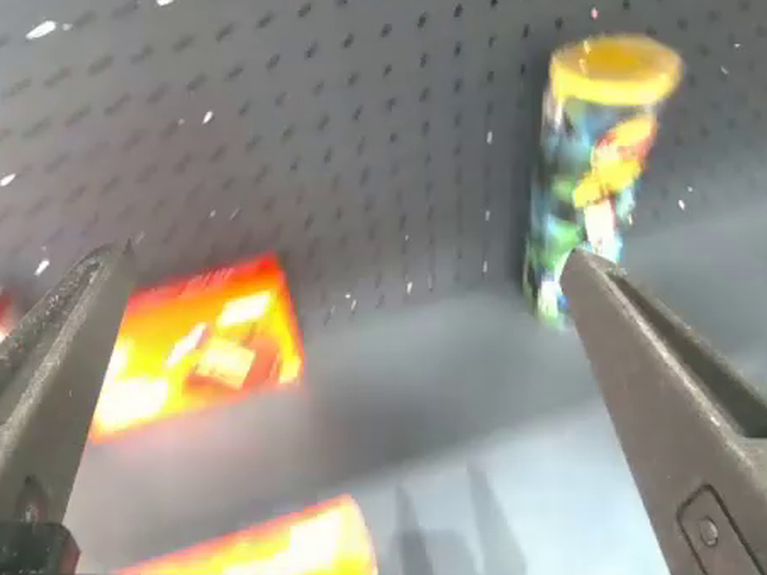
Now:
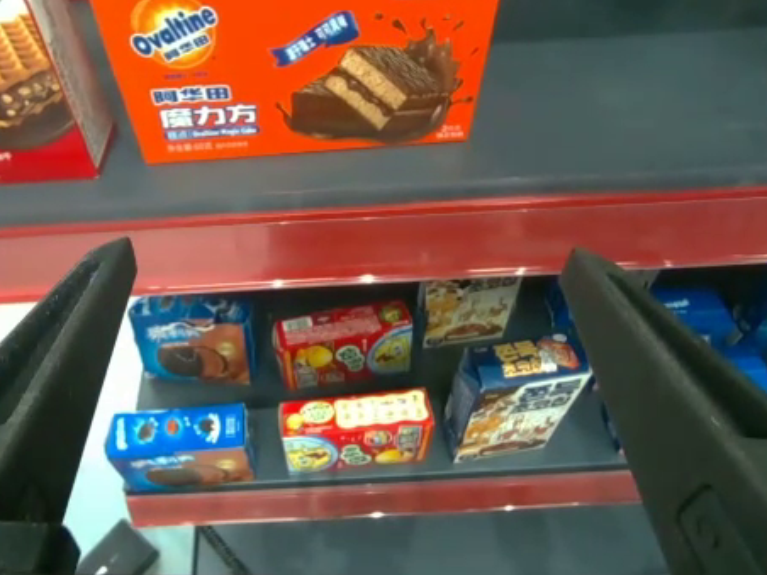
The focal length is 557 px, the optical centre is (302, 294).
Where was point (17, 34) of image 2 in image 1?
out of view
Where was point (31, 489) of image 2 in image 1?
on the gripper
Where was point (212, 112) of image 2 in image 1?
out of view
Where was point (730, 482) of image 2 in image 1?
on the gripper
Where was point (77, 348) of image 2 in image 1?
on the gripper
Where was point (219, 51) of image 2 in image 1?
out of view
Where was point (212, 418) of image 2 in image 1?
out of view
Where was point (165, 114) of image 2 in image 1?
out of view
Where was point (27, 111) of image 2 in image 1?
out of view
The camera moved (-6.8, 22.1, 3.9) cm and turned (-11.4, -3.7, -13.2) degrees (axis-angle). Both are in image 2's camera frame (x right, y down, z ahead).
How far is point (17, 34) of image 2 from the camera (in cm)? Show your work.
Same point in image 1: out of view, so can't triangulate
Estimated depth ≈ 21.0 cm
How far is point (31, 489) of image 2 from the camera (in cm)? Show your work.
Same point in image 1: it moves with the camera, so can't triangulate
Estimated depth ≈ 8.2 cm
